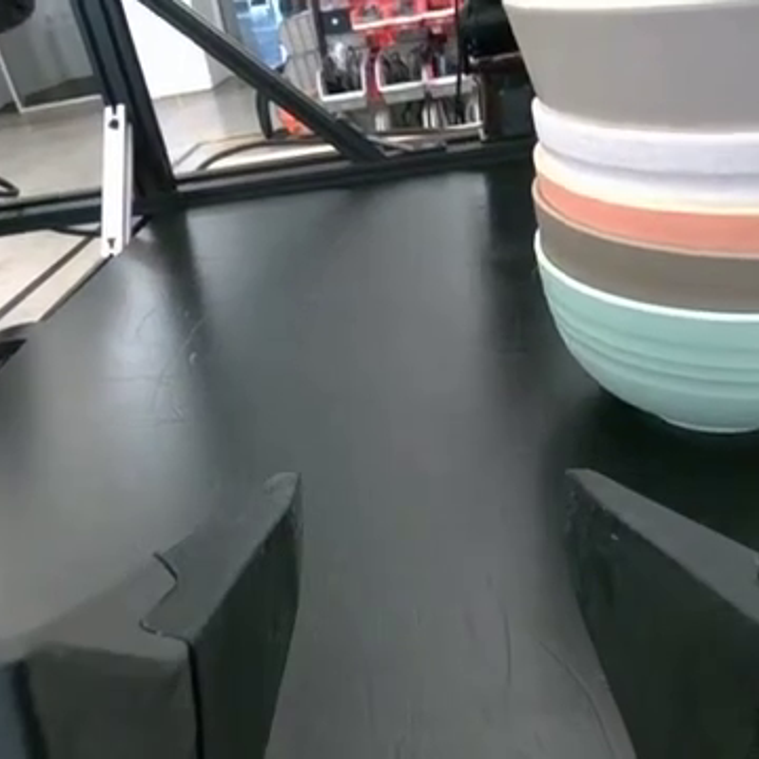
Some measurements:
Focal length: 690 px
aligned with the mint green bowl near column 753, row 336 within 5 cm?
No.

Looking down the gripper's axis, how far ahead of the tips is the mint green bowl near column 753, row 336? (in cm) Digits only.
11.0

